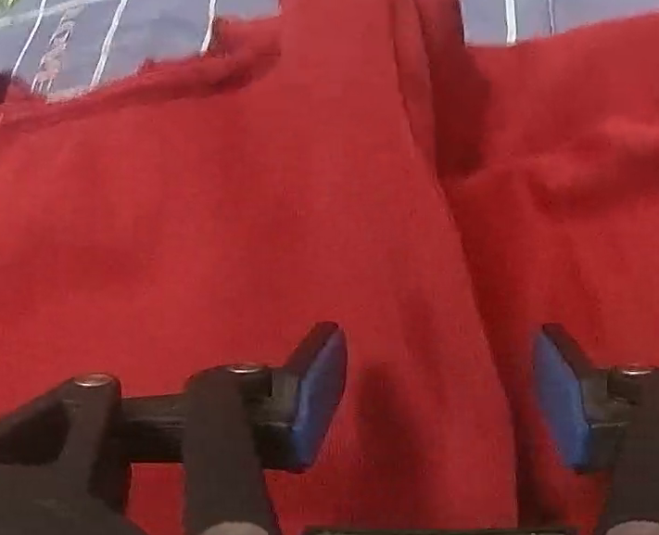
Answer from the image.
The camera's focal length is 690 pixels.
the surface at x=521, y=111 distance from viewpoint	0.218 meters
the surface at x=100, y=309 depth (from camera)	0.258 meters
spatial distance the surface at x=8, y=167 to the surface at x=511, y=65	0.238 meters
